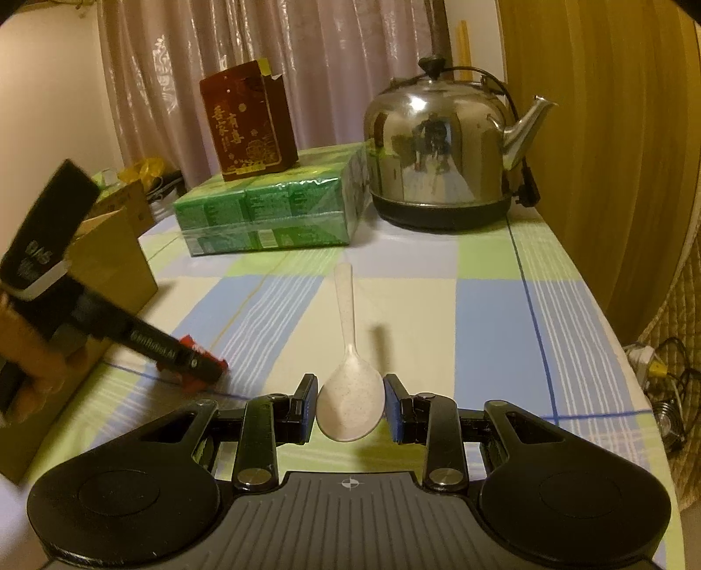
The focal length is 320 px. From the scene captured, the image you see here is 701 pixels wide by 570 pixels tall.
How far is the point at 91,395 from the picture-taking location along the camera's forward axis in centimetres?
25.8

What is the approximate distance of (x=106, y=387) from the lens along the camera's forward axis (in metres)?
0.267

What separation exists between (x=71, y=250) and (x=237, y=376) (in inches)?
9.37

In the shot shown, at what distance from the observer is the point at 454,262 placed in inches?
14.24

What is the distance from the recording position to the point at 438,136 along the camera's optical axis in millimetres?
376

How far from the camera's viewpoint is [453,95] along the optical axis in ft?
1.172

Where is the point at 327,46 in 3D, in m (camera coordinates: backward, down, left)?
(-1.076, -1.092, 0.094)

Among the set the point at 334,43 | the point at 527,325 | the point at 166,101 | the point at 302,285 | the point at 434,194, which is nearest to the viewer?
the point at 527,325

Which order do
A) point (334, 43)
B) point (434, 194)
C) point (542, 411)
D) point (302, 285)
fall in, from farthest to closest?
1. point (334, 43)
2. point (434, 194)
3. point (302, 285)
4. point (542, 411)

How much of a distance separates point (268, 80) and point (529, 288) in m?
0.420

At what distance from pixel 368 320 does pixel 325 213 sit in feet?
0.539

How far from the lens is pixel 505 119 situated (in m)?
0.347

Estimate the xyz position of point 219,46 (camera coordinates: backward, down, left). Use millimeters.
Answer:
(-1048, -1152, 583)

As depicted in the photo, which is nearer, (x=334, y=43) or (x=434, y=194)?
(x=434, y=194)

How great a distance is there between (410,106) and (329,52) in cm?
108.6

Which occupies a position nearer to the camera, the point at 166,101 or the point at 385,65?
the point at 385,65

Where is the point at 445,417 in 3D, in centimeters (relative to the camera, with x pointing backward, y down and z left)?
(-8.2, 3.1, -2.6)

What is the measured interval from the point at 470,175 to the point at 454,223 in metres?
0.069

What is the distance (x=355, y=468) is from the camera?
0.616 ft

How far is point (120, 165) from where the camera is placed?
1526 mm

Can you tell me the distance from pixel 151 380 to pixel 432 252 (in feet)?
1.124

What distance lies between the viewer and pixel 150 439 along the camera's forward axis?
6.5cm
